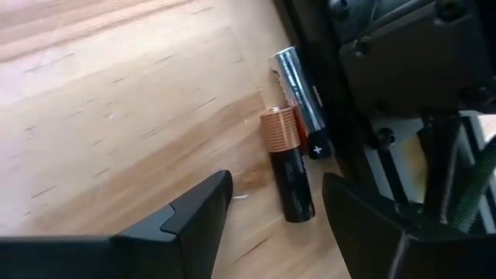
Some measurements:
To center the copper-and-black battery at x=287, y=167 on the tool axis, the gripper moves 0.3 centimetres right and 1.0 centimetres up.
In gripper coordinates, the offset from the fingertips to the silver-and-black battery at x=301, y=101 is 0.8 centimetres right, 3.5 centimetres up and 0.3 centimetres forward.
